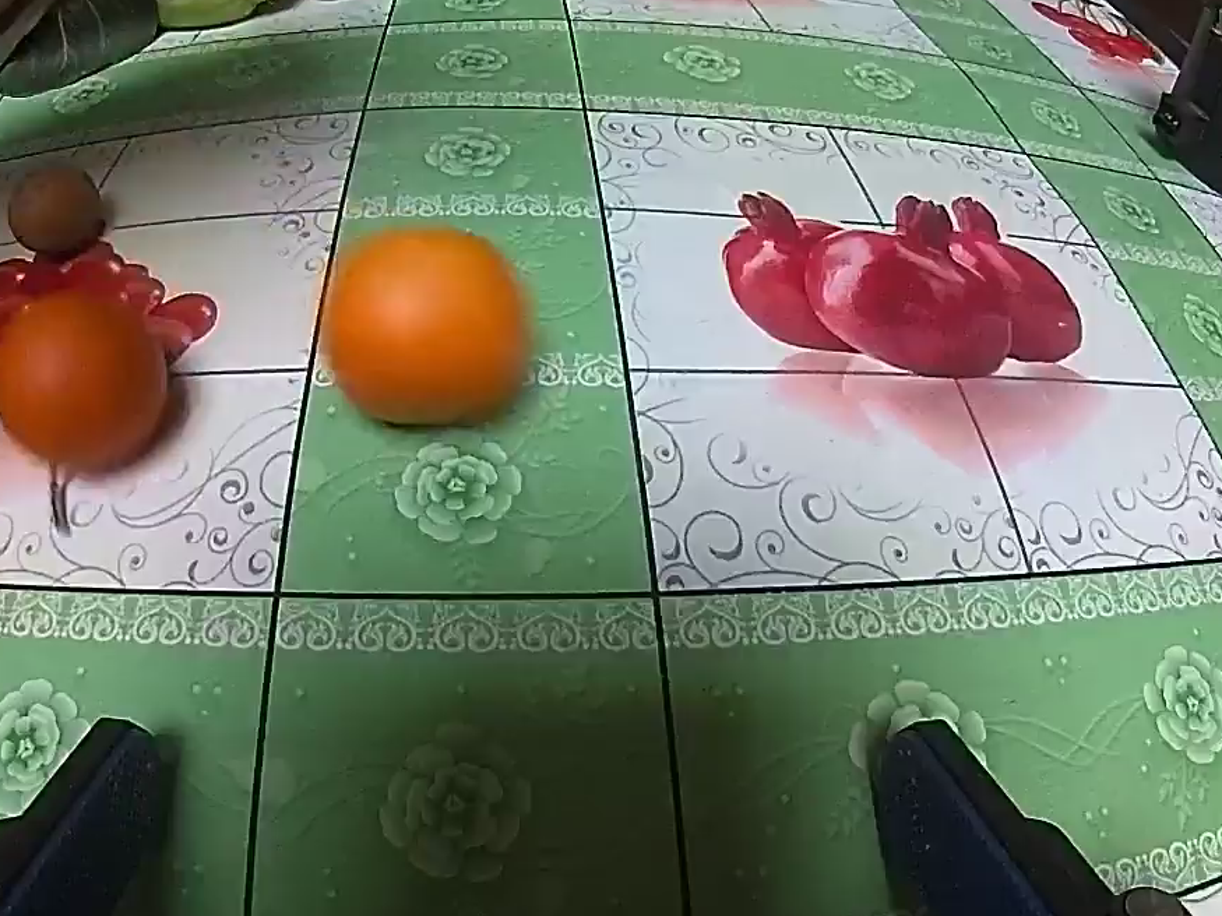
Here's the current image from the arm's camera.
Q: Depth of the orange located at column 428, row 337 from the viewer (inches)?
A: It's roughly 5.1 inches from the lens.
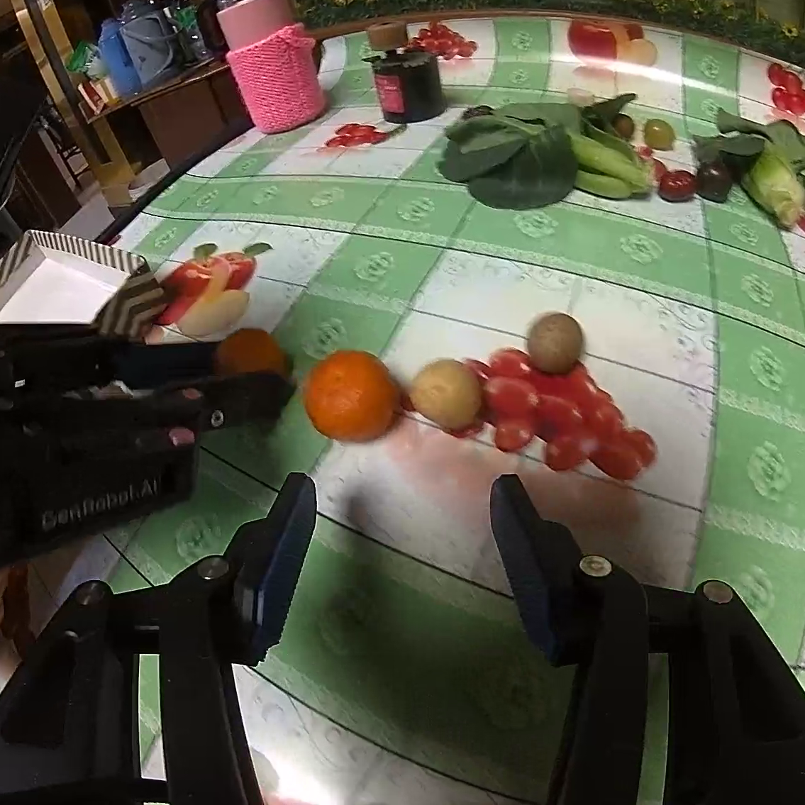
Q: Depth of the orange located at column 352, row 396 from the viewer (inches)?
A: It's roughly 5.6 inches from the lens.
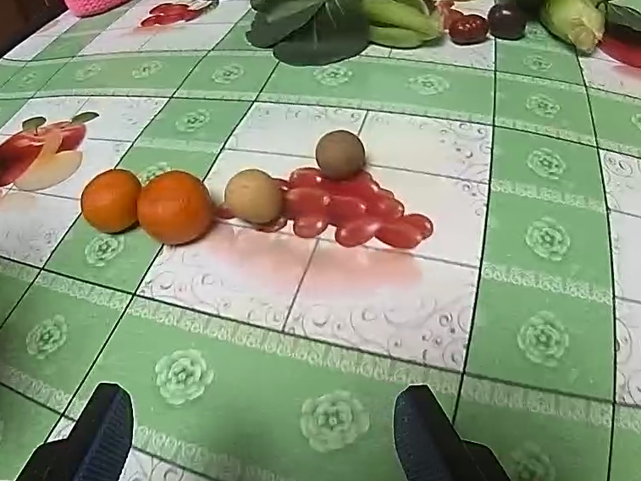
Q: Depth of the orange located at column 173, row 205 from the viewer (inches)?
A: It's roughly 8.5 inches from the lens.
